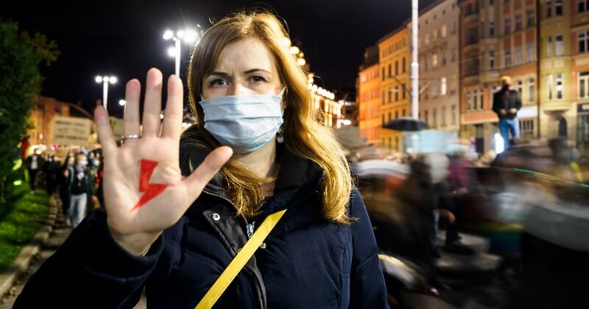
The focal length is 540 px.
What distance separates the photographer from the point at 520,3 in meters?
47.4

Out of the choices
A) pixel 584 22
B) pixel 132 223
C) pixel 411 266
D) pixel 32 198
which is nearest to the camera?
pixel 132 223

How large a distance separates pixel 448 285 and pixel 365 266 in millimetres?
4942

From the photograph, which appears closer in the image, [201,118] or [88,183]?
[201,118]

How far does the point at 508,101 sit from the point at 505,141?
712 mm

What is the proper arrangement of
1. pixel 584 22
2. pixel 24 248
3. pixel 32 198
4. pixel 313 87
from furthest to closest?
pixel 584 22
pixel 32 198
pixel 24 248
pixel 313 87

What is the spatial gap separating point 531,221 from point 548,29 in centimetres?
4269

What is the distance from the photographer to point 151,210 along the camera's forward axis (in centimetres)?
163

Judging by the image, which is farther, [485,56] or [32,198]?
[485,56]

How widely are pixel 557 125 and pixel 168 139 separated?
4422 centimetres

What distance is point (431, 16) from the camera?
209 feet

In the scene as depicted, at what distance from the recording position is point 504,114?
9.31m

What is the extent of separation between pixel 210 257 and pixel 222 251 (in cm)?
5

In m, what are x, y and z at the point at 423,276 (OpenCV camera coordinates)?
(1.63, 1.53, 6.85)

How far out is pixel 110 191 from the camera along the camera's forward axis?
1633 millimetres

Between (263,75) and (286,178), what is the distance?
19.5 inches

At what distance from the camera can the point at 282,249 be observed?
2.17m

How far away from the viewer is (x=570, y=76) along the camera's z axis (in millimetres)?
40781

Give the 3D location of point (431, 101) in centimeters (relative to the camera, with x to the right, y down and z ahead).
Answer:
(1612, -630, 6425)

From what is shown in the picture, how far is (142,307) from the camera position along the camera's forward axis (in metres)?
7.19

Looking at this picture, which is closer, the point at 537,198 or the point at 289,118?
the point at 289,118

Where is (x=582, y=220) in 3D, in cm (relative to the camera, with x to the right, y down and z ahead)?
(207, 47, 390)

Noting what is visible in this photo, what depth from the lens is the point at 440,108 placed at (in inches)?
2432
